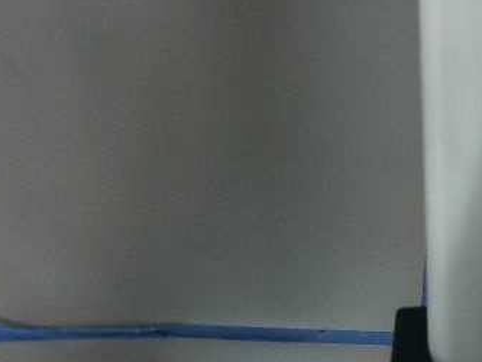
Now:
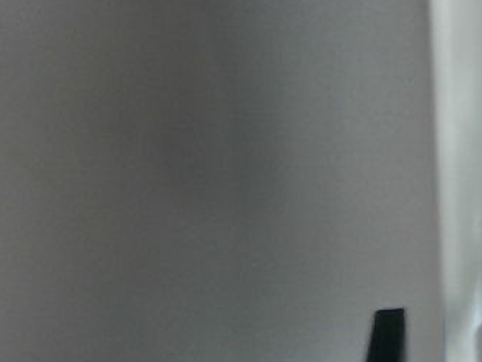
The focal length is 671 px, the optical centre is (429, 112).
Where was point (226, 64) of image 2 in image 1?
[278, 98]
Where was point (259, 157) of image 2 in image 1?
[296, 163]
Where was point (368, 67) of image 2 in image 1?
[381, 105]
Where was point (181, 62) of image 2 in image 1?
[246, 95]
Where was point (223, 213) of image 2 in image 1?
[266, 201]
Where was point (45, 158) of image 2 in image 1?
[139, 155]
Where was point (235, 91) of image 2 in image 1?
[283, 117]
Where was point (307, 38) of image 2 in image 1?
[338, 83]
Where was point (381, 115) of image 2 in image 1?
[388, 138]
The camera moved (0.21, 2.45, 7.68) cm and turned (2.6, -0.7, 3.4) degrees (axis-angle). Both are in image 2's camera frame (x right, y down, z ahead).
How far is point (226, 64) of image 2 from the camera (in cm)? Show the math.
In image 1: (278, 98)
Lens distortion: small
Without the rotation = (278, 98) rotated by (-2.6, 0.7, -3.4) degrees = (287, 137)
Parallax in y = 137 - 64 = 73 px
Pixels from centre = 137 - 112 = 25 px
Depth = (focal length × move down - pixels from centre × move ahead) / parallax = (671 × 2.45 - 25 × 7.68) / 73 = (1643.95 - 192) / 73 = 1451.95 / 73 = 19.9 cm
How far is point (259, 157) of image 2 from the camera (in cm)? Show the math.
In image 1: (296, 163)
Lens distortion: small
Without the rotation = (296, 163) rotated by (-2.6, 0.7, -3.4) degrees = (308, 201)
Parallax in x = 308 - 259 = 49 px
Pixels from centre = 308 - 429 = -121 px
Depth = (focal length × move right - pixels from centre × move ahead) / parallax = (671 × 0.21 - (-121) × 7.68) / 49 = (140.91 - (-929.28)) / 49 = 1070.19 / 49 = 21.8 cm
